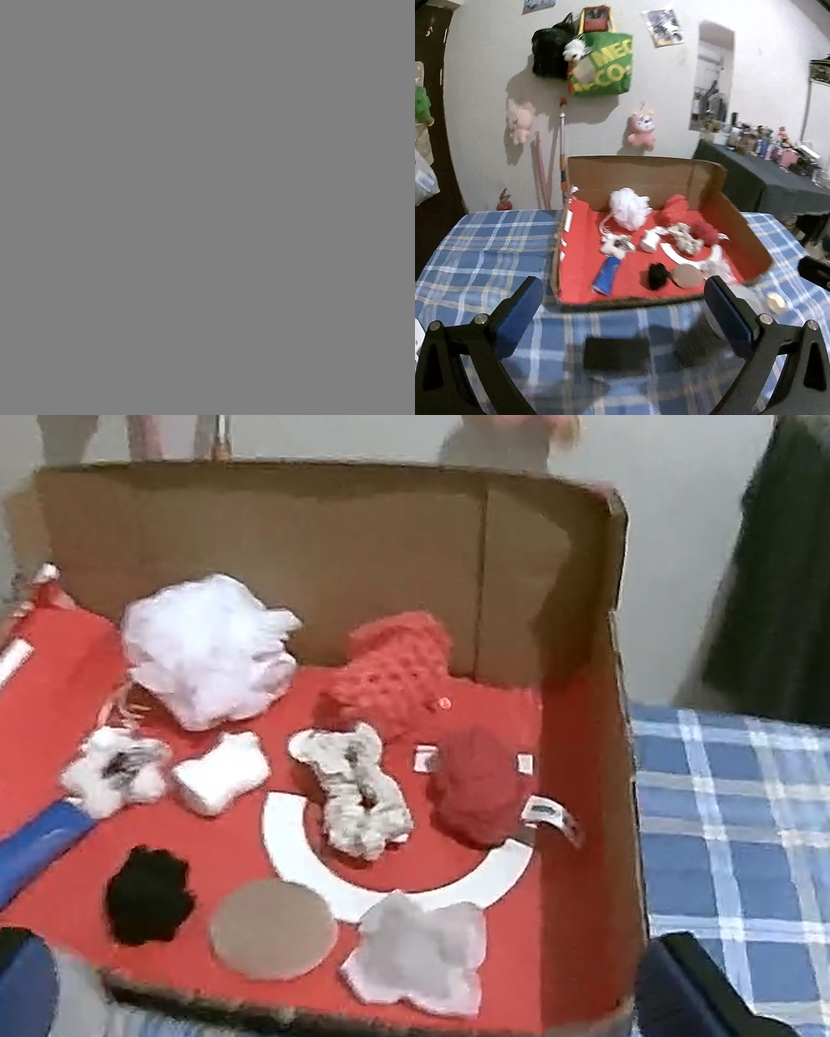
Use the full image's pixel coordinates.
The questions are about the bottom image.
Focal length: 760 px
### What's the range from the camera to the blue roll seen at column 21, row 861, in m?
0.348m

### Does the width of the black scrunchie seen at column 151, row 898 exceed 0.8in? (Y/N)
Y

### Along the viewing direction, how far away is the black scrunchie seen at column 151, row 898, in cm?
31.0cm

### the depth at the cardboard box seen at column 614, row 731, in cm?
33.3cm

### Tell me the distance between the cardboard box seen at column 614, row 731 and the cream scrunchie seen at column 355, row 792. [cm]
12.7cm

